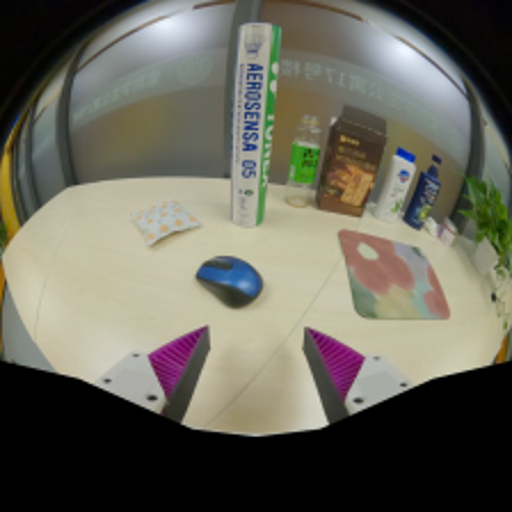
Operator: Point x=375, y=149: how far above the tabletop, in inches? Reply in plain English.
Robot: Its height is 7.0 inches.
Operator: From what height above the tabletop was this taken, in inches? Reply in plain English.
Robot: It's 8.7 inches up.
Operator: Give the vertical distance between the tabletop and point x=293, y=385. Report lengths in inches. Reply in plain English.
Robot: Its height is 0.0 inches.
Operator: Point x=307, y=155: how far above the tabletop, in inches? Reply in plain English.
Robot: Its height is 5.0 inches.
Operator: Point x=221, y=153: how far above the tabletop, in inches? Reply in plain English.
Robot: It's 2.0 inches up.
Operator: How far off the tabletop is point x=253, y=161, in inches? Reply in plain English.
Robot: It's 5.1 inches up.
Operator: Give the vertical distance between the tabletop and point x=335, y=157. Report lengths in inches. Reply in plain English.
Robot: It's 5.3 inches up.
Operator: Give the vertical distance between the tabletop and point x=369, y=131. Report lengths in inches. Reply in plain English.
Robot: Its height is 8.4 inches.
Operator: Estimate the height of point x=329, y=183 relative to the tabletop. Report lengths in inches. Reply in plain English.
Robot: Its height is 2.9 inches.
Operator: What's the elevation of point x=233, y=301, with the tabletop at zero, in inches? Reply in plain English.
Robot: It's 0.7 inches up.
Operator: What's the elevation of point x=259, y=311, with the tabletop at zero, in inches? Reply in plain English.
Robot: It's 0.0 inches up.
